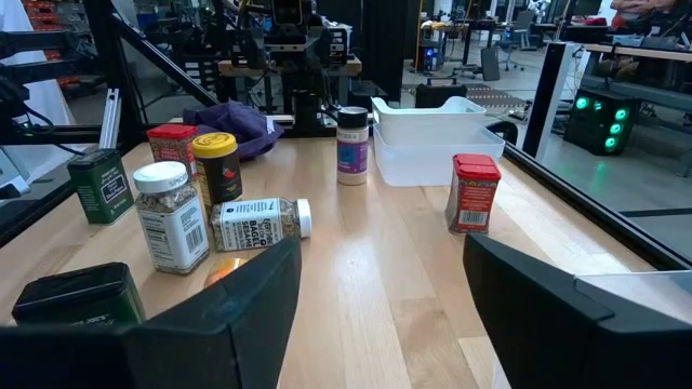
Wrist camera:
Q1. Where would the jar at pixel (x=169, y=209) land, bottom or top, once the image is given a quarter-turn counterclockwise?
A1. Bottom.

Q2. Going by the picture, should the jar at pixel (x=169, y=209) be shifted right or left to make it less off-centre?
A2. Right.

